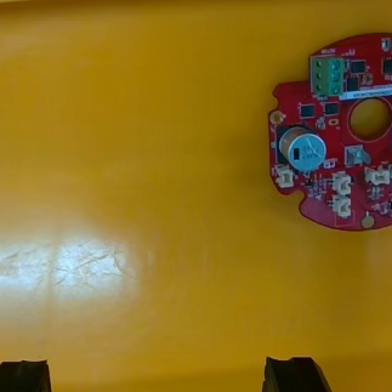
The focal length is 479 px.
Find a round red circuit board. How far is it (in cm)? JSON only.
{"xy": [368, 131], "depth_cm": 21.4}
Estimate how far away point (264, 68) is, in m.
0.206
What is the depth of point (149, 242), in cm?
24.1
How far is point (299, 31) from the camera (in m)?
0.200
